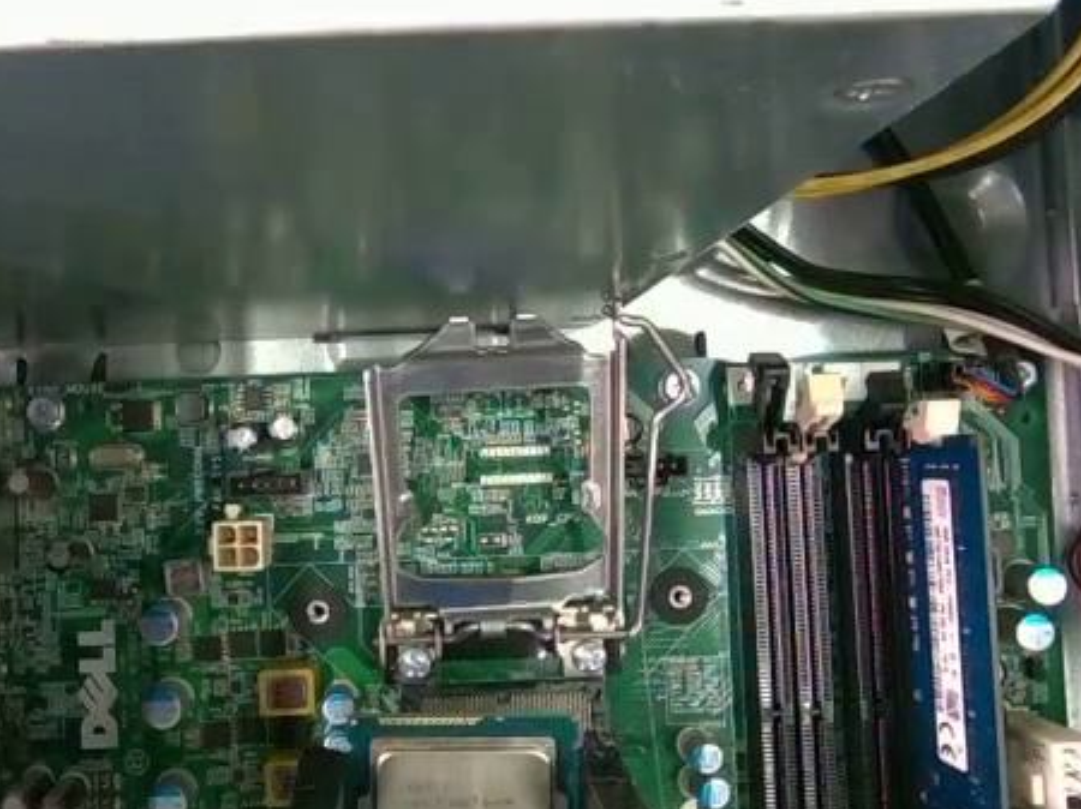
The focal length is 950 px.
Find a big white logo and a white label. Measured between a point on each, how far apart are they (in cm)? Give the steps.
Big white logo: pixel (99, 642), depth: about 19.7 cm
White label: pixel (935, 490), depth: about 17.8 cm
Gap across the image: about 16.7 cm
Depth gap = 19.7 - 17.8 = 1.9 cm
Total distance = sqrt(gap across the image^2 + depth gap^2) = sqrt(16.7^2 + 1.9^2) = 16.8 cm
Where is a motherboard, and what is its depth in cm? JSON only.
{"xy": [188, 627], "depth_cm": 19.7}
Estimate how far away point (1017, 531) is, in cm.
19.9
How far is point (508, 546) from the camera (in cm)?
19.8
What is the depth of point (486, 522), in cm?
19.8
